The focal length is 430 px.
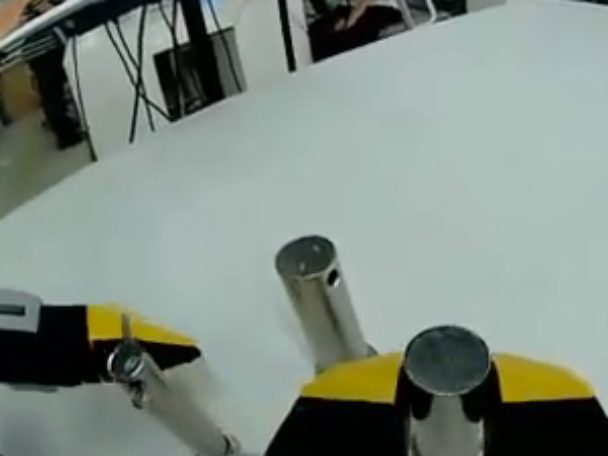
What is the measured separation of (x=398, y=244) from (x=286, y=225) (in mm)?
71

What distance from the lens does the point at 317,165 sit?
314mm

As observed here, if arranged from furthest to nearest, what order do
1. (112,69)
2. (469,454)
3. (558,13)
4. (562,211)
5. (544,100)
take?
(112,69), (558,13), (544,100), (562,211), (469,454)

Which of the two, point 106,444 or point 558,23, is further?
point 558,23

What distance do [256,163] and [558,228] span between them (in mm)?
227

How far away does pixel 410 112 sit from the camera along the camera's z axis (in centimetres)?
35.6

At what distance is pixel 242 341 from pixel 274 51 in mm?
1963

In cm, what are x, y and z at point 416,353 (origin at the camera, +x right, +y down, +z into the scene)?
(2.6, 3.1, 9.9)

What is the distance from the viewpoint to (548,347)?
5.85 inches

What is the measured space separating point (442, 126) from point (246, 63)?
1.81 metres

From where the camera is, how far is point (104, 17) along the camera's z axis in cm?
51.0

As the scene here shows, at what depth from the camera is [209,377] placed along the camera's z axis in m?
0.18

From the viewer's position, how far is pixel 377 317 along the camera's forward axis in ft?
0.62

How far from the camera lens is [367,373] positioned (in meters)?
0.10

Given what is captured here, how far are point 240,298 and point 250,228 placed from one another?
6.0cm

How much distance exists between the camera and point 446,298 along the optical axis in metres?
0.19

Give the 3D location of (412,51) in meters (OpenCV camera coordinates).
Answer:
(0.134, -0.227, 0.507)

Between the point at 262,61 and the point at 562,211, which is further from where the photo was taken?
the point at 262,61

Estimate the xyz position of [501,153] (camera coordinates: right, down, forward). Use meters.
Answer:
(0.136, -0.051, 0.272)

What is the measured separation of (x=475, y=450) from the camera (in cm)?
11.2

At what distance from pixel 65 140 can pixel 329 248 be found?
3494 millimetres

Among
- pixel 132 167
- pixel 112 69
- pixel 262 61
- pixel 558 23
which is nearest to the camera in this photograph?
pixel 132 167

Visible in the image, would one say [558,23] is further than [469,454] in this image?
Yes
